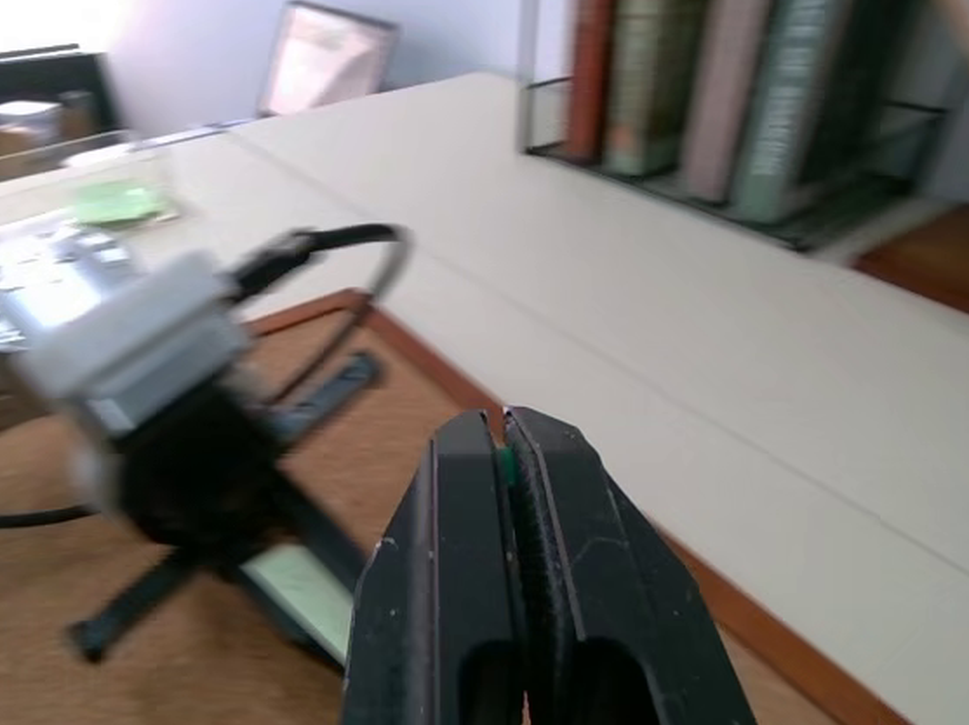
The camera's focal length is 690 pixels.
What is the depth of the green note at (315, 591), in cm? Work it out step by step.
True size ≈ 1.5 cm
Endpoints: (291, 615), (331, 576)
Size in the image = sqrt((331 - 291)^2 + (615 - 576)^2) = 56 px
Depth = focal length * true size / size in the image = 690 * 1.5 / 56 = 18.5 cm
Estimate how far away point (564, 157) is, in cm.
60.8
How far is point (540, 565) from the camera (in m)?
0.067
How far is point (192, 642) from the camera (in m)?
0.236
